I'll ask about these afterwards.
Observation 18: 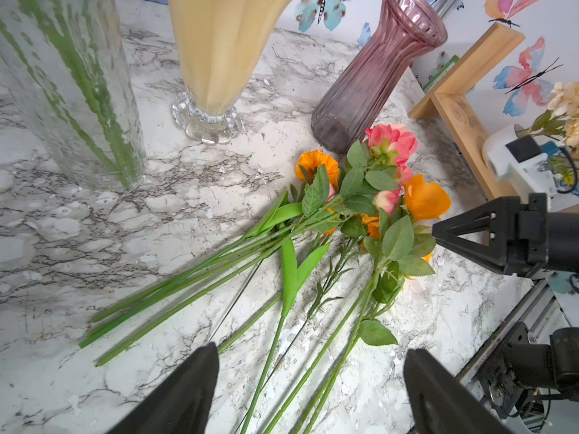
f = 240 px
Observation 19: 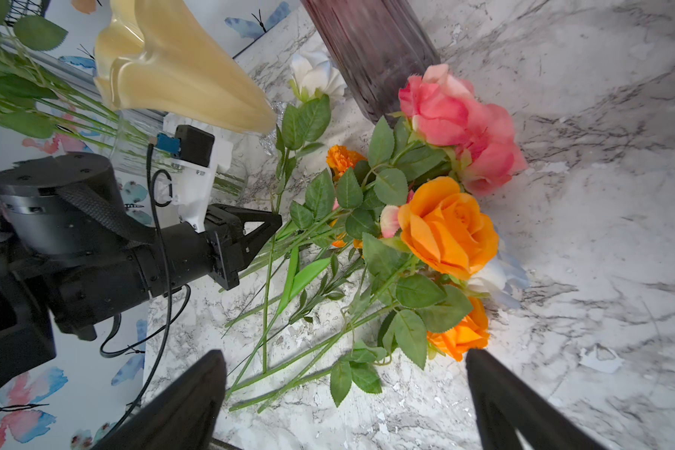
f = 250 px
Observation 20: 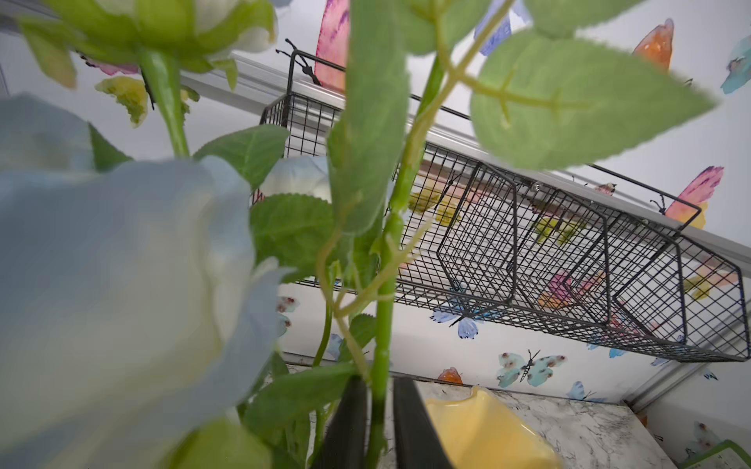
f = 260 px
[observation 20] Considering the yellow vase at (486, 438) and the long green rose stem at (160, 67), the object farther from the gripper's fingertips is the yellow vase.
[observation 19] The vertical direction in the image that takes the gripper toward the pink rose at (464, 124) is up.
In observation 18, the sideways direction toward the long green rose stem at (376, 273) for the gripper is right.
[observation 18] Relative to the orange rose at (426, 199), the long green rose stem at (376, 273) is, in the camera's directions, 3 inches to the left, 4 inches down and 0 inches forward.
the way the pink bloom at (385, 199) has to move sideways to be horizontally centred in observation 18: left.
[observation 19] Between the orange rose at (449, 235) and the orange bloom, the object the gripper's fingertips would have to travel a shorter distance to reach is the orange rose.
